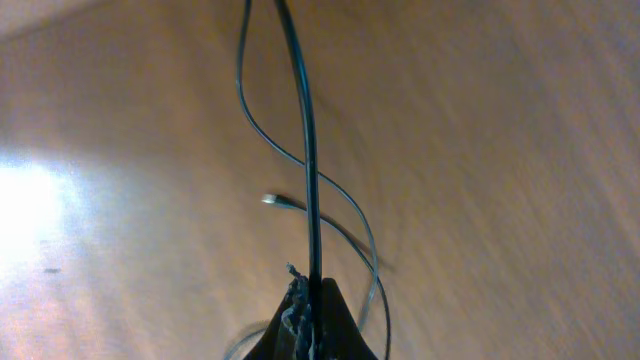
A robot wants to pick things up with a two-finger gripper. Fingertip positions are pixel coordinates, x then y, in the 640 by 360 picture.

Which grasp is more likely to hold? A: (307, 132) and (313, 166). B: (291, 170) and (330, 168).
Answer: B

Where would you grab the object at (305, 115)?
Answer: [[293, 150], [328, 147]]

